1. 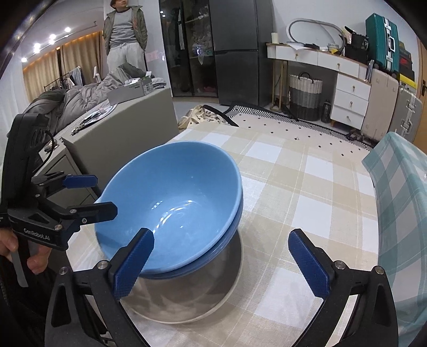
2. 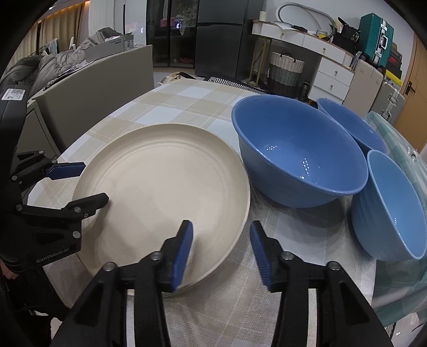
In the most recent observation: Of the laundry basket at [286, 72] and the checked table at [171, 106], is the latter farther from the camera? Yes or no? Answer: no
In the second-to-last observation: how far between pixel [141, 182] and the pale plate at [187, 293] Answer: 161 millimetres
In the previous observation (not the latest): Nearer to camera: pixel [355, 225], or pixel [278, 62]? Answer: pixel [355, 225]
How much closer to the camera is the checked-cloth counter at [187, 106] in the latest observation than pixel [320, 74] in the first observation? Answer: 852 millimetres
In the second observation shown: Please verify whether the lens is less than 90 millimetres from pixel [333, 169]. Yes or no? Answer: no
